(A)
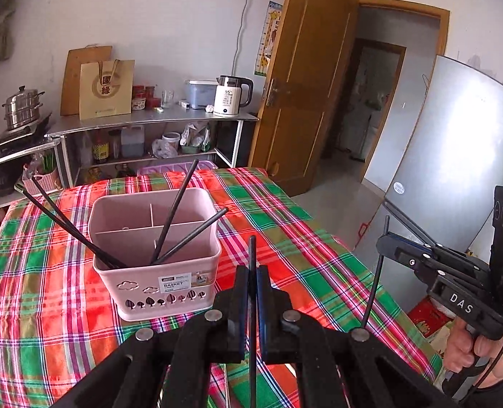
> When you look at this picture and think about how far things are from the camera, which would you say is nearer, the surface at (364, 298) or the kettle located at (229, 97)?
The surface at (364, 298)
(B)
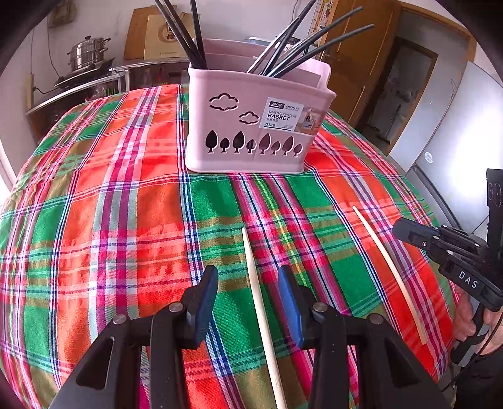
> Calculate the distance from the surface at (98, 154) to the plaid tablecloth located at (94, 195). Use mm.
80 millimeters
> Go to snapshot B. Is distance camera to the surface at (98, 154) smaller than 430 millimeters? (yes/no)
Yes
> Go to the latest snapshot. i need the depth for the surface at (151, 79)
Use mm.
922 millimeters
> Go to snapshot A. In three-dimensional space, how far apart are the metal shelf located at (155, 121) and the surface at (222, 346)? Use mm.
1135 millimeters
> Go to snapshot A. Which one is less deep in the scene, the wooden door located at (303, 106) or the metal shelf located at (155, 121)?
The metal shelf
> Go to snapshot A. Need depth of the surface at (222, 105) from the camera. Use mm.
1151 millimeters
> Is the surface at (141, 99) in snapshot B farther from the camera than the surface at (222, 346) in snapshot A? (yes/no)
Yes
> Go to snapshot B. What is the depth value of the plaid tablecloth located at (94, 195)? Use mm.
149 millimeters
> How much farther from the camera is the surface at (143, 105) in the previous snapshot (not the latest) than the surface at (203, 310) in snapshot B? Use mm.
1072 millimeters
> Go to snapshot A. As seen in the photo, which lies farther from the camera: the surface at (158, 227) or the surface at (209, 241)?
The surface at (209, 241)
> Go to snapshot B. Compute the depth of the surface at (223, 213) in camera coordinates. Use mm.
170 millimeters
